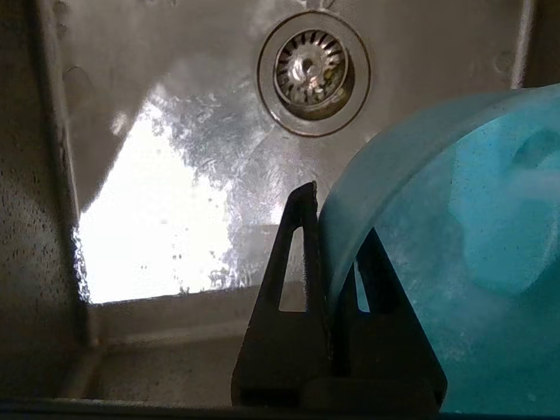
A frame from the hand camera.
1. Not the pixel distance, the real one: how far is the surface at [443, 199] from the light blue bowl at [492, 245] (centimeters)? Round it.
3 centimeters.
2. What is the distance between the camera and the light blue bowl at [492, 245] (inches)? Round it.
6 inches.
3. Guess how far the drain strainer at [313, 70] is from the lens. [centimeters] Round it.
38 centimeters.
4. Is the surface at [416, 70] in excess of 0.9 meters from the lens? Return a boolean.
False
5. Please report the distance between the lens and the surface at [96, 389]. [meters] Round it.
0.33 meters.
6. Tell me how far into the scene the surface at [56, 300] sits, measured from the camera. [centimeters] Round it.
31 centimeters.
